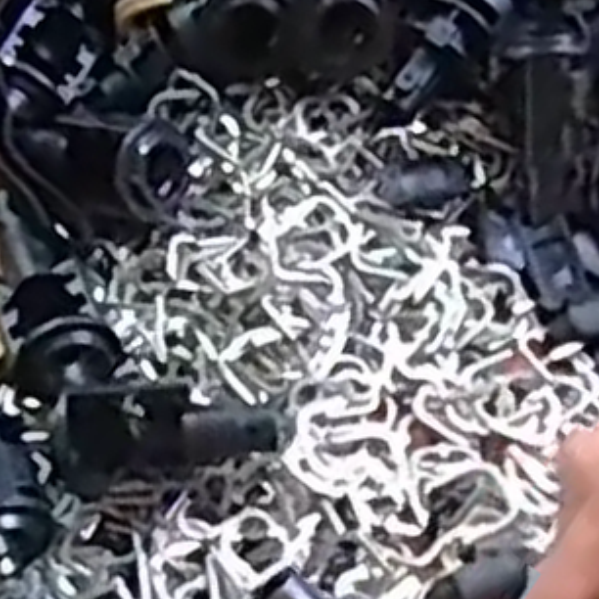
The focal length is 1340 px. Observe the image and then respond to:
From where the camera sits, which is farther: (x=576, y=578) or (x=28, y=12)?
(x=28, y=12)

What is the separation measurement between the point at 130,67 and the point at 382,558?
0.152m

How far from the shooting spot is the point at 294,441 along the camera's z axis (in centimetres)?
33.8

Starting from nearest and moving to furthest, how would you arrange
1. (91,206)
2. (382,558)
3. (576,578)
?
(576,578) → (382,558) → (91,206)

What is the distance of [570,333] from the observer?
358 mm

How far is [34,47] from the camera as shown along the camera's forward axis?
1.303 ft

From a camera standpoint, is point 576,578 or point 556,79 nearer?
point 576,578

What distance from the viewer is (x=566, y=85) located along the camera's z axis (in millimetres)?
352

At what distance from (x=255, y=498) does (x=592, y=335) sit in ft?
0.326

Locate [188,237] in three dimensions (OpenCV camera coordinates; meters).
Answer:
(-0.030, -0.017, 0.358)

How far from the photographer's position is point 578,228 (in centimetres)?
36.9

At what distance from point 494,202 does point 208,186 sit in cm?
7.9

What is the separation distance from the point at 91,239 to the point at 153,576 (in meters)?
0.095

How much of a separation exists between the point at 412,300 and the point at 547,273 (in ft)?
0.127

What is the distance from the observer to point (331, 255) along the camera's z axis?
1.168ft

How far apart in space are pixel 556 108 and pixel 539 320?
0.186 ft

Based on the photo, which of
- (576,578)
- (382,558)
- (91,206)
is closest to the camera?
(576,578)

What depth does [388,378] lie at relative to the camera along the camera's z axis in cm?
35.1

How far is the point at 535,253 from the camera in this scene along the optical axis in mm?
365

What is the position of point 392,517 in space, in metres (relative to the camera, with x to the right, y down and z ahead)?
(0.023, 0.054, 0.332)

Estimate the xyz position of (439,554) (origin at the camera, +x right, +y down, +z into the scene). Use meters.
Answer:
(0.034, 0.062, 0.328)

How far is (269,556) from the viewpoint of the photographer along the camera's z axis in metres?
0.325

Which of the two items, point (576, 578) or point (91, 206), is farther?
point (91, 206)
